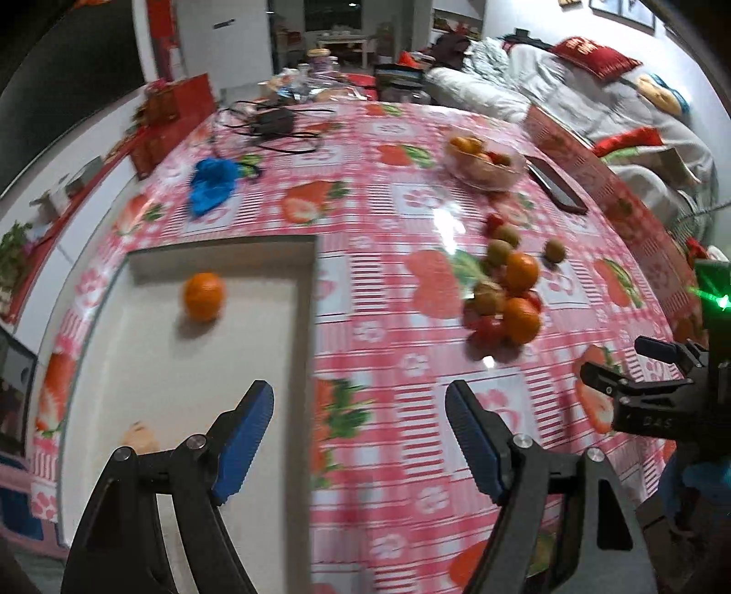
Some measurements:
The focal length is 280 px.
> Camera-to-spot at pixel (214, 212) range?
28.5 centimetres
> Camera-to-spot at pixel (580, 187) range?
36.2 centimetres
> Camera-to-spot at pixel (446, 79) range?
155.2 centimetres
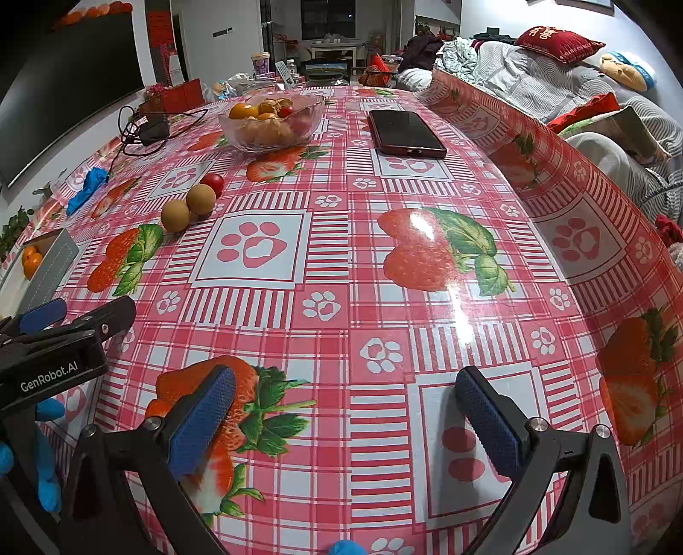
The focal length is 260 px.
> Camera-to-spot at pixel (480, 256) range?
15.4 centimetres
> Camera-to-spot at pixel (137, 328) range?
12.3 centimetres
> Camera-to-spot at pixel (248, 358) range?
11.6 centimetres
